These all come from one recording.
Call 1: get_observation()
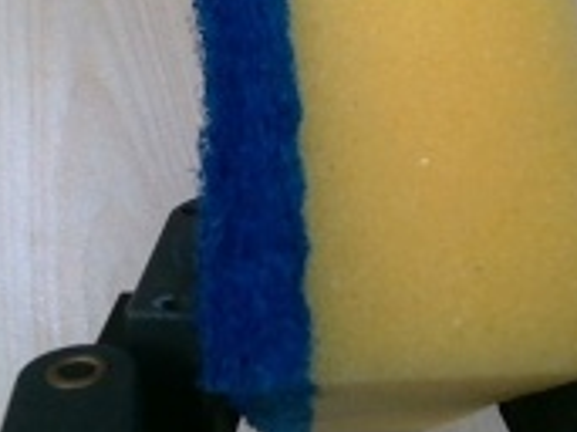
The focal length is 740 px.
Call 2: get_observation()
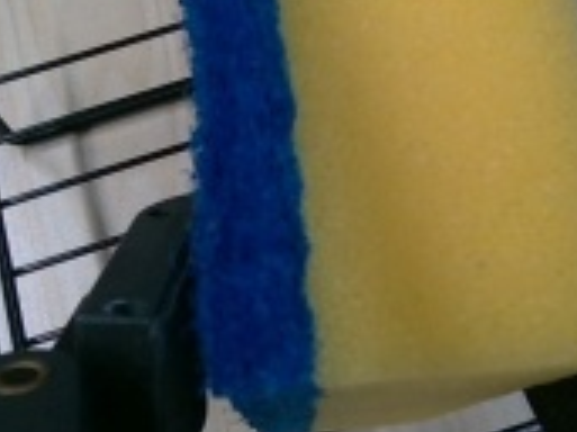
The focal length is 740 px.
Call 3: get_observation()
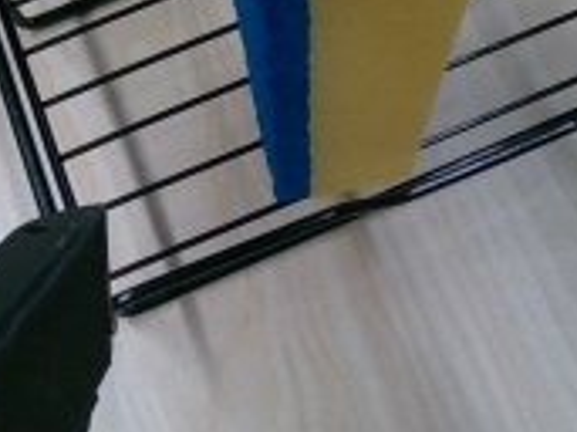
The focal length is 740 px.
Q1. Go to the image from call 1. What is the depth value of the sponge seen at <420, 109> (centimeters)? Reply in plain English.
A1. Around 5.4 cm.

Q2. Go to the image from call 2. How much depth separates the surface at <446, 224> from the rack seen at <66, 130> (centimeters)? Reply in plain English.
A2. 16.1 cm.

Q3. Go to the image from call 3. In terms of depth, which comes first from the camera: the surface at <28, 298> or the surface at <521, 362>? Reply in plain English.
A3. The nearer one is the surface at <28, 298>.

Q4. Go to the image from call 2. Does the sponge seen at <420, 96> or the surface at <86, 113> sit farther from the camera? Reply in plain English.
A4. Looks like the surface at <86, 113>.

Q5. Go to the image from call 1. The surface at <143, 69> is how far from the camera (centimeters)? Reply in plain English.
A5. I'd say 19.0 cm.

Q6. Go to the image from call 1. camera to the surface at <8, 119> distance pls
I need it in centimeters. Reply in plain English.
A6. Estimated at 18.8 cm.

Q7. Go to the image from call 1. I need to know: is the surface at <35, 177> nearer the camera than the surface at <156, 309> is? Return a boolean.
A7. False

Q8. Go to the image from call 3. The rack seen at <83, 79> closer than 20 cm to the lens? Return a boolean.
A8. False

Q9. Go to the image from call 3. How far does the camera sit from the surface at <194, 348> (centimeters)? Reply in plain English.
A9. Estimated at 20.6 cm.

